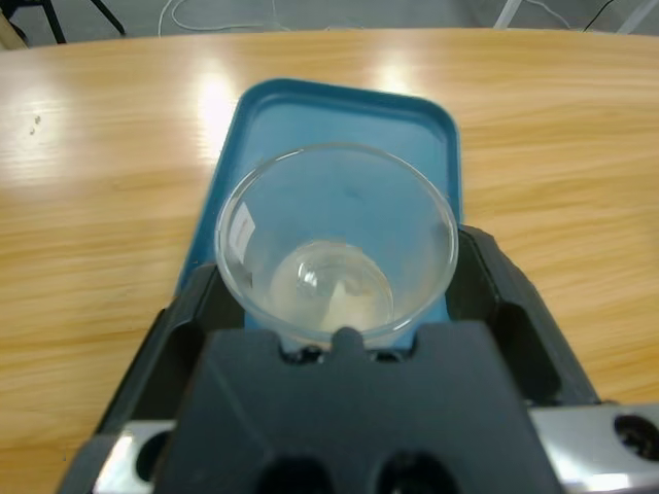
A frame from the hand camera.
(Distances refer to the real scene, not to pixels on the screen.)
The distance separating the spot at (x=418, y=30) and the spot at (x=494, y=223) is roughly 221 mm.
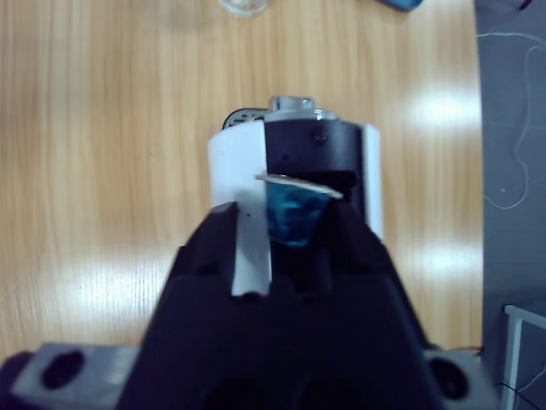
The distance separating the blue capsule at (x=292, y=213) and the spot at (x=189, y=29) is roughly 315 mm.
